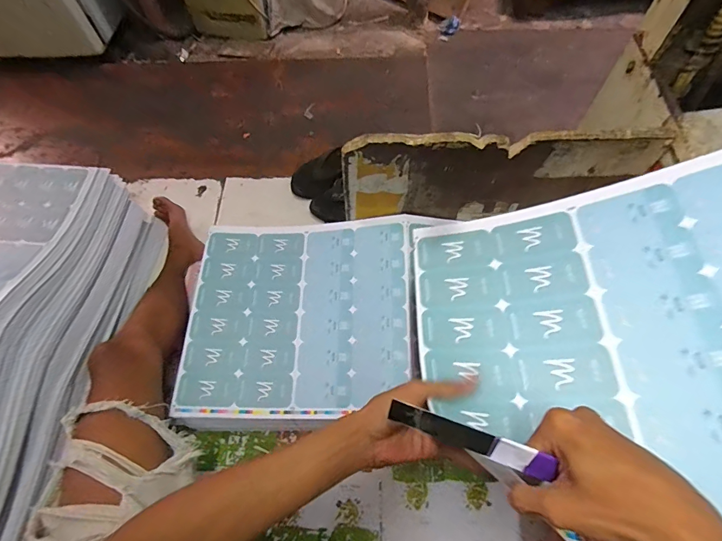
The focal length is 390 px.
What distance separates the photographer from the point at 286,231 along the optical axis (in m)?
0.80

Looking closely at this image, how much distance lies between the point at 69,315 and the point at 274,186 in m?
0.58

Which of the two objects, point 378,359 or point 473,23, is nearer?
point 378,359

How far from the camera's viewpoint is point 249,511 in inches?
13.51

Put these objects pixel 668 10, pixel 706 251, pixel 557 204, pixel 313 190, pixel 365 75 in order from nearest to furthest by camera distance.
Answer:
pixel 706 251
pixel 557 204
pixel 668 10
pixel 313 190
pixel 365 75

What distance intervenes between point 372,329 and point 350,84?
3.326 feet

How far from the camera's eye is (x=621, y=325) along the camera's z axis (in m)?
0.41

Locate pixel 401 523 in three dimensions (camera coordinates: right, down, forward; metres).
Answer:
(0.068, 0.434, 0.674)

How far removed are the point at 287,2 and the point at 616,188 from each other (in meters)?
1.34

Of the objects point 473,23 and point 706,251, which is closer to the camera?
point 706,251

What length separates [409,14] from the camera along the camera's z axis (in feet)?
4.51

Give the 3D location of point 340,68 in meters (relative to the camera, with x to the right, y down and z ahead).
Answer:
(-0.070, -0.700, 1.365)

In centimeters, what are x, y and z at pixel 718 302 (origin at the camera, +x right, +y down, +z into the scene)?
(33.7, 3.0, 37.1)

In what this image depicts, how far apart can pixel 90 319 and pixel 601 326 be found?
2.978ft

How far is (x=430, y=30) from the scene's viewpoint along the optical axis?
141.9 cm

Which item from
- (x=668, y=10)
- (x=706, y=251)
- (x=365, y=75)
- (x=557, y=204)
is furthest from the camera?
(x=365, y=75)

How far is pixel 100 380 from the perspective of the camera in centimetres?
55.8

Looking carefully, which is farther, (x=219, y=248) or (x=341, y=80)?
(x=341, y=80)

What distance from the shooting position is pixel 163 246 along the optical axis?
99.6 centimetres

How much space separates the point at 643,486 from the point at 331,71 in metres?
1.42

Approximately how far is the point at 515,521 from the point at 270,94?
1.33 meters

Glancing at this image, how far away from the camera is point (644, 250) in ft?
1.38

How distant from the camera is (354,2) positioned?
5.178 ft
